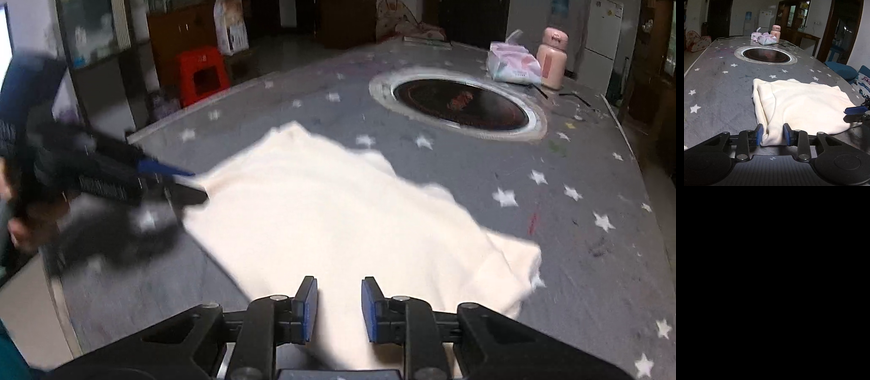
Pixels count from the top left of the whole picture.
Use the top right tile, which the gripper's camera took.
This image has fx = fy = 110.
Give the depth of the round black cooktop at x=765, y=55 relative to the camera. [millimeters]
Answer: Approximately 509 mm
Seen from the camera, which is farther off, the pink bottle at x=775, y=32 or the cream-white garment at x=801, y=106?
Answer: The pink bottle
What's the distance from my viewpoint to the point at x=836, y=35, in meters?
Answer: Approximately 2.880 m
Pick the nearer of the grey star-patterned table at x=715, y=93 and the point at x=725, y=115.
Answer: The point at x=725, y=115
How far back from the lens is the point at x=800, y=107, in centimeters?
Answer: Approximately 19.6 cm
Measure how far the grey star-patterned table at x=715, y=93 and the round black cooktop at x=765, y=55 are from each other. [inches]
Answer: Approximately 14.0 in
